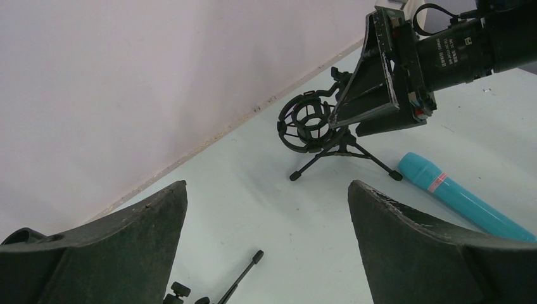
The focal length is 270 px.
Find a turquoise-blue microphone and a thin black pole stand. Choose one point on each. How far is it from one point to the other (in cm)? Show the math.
Turquoise-blue microphone: pixel (420, 171), depth ≈ 45.5 cm
Thin black pole stand: pixel (347, 140), depth ≈ 48.7 cm
Difference across the image ≈ 12.4 cm
Depth difference = 48.7 - 45.5 = 3.2 cm
Straight-line distance = sqrt(difference across the image^2 + depth difference^2) = sqrt(12.4^2 + 3.2^2) = 12.8 cm
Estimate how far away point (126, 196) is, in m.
0.578
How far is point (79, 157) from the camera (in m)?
0.476
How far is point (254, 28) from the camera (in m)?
0.538
